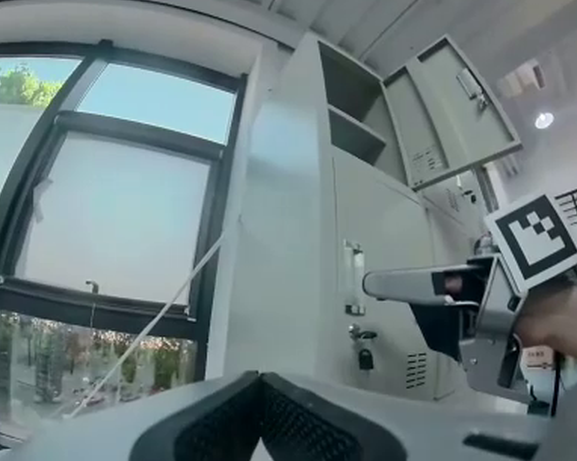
Of the two, the spot at pixel (x=398, y=179) and the spot at pixel (x=115, y=250), the one nearest the camera is the spot at pixel (x=398, y=179).
Between the spot at pixel (x=71, y=244) and the spot at pixel (x=465, y=304), the one closer to the camera is the spot at pixel (x=465, y=304).
The spot at pixel (x=151, y=174) sits 95.8 centimetres from the camera.
distance from the spot at pixel (x=398, y=179) to the spot at pixel (x=71, y=244) is roughly 116.3 centimetres
